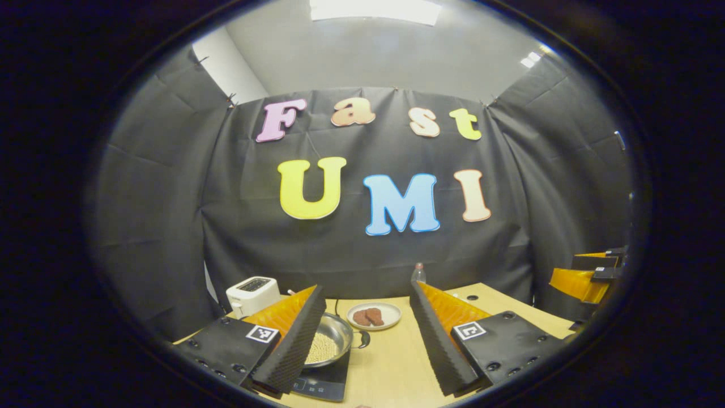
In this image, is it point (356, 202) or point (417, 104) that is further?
point (417, 104)

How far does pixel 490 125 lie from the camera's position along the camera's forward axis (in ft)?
3.196

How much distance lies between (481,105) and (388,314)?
1.791m

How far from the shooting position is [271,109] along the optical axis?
980 mm

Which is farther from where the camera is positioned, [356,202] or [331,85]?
[331,85]

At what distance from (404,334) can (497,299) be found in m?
0.478

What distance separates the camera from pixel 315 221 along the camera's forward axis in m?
0.840

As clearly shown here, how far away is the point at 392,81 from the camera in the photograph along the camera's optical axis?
1.900 m

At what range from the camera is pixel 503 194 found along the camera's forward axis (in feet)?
2.826

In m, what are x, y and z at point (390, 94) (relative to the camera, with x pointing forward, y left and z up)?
(1.043, -0.199, 0.895)

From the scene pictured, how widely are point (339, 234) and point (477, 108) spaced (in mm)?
1501

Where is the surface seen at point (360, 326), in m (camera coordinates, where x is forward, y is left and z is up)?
(0.511, 0.007, -0.488)

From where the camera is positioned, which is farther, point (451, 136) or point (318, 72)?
point (318, 72)

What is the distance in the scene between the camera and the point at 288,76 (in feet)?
5.721

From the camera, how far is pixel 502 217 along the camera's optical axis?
0.830 metres

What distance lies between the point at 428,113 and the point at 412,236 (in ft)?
2.961

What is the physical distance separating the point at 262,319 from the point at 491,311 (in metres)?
0.811

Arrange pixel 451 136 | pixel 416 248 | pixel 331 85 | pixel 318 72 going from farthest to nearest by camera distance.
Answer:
pixel 331 85
pixel 318 72
pixel 451 136
pixel 416 248

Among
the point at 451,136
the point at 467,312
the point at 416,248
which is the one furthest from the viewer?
the point at 451,136

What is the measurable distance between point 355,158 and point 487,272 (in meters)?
1.041

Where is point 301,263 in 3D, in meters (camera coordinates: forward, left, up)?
(0.804, 0.298, -0.319)

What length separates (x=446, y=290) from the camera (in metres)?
0.784

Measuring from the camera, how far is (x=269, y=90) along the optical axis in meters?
1.957
